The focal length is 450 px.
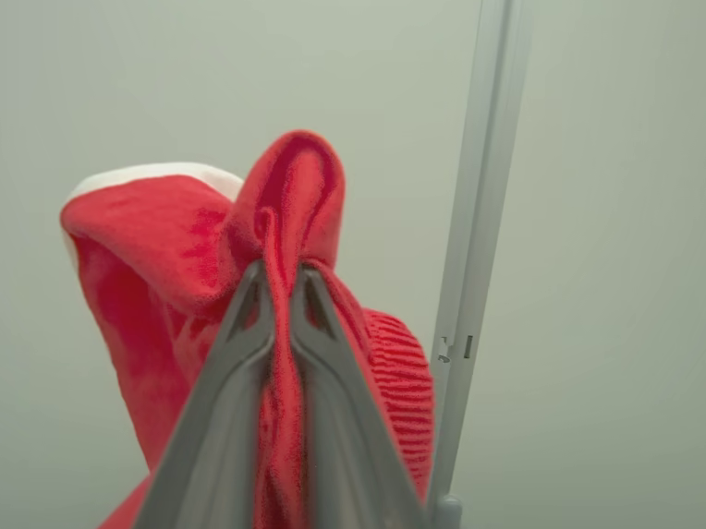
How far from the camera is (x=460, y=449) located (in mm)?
711

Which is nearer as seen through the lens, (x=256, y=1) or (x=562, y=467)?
(x=256, y=1)

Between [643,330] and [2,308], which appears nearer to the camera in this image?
[2,308]

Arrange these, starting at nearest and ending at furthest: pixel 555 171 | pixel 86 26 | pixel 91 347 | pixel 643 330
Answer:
pixel 86 26 < pixel 91 347 < pixel 555 171 < pixel 643 330

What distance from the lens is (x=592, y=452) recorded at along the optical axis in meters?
0.755

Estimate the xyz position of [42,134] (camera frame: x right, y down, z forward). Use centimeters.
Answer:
(-37.5, -16.0, 48.7)

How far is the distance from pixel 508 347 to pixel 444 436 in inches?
6.21

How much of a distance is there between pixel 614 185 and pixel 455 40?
0.966 ft

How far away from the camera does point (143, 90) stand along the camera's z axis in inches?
19.86

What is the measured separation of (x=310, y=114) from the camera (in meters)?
0.556

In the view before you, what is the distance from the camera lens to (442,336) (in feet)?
2.162

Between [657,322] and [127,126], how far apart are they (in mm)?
779

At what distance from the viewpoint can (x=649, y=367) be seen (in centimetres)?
74.1

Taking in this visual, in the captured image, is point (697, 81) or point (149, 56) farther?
point (697, 81)

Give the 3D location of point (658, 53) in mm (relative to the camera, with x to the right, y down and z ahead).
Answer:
(391, -275, 641)

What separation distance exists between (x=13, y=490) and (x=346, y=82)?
72.8cm

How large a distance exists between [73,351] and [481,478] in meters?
0.621

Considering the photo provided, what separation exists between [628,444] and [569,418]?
0.365 feet

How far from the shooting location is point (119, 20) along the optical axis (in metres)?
0.481

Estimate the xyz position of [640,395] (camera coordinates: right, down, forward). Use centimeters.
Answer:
(41.9, 19.3, 74.9)

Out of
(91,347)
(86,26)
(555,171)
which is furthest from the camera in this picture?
(555,171)

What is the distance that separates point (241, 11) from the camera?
0.511m

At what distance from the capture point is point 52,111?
0.484 meters
